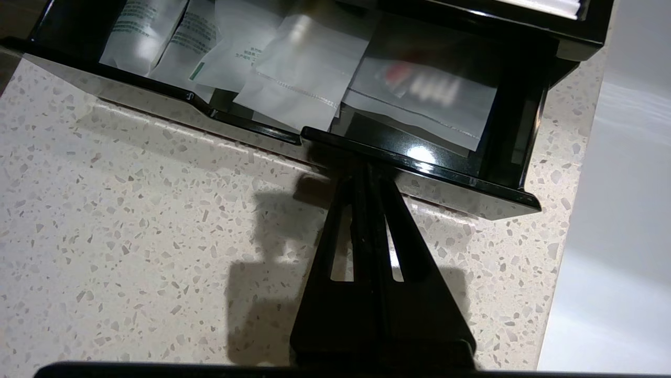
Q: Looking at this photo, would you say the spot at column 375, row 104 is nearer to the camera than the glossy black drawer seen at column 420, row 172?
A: No.
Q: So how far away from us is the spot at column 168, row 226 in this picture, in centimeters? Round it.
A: 17 cm.
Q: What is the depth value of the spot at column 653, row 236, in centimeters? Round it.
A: 30 cm.
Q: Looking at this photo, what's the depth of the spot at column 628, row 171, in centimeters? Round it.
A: 30 cm.
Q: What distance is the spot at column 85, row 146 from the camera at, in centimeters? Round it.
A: 18 cm.
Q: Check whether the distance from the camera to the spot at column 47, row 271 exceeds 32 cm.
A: No.
